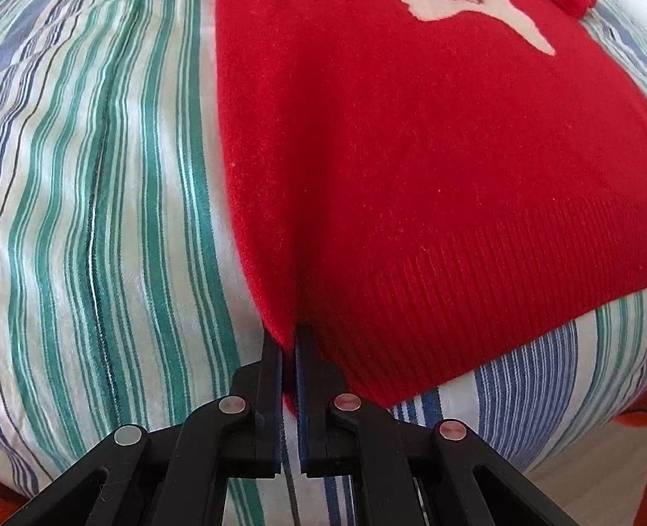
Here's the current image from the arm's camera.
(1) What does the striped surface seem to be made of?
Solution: It seems to be made of woven fabric.
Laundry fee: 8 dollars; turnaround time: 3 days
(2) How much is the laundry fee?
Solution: 8 dollars
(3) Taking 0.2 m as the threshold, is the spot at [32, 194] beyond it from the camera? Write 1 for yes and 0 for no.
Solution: 0
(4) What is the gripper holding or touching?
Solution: the edge of a red knitted garment
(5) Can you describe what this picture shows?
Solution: A black two-fingered gripper is at the lower edge of a red knitted garment with a ribbed hem, which lies on fabric with green, blue and white stripes.
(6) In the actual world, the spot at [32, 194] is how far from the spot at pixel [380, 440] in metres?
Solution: 0.168 m
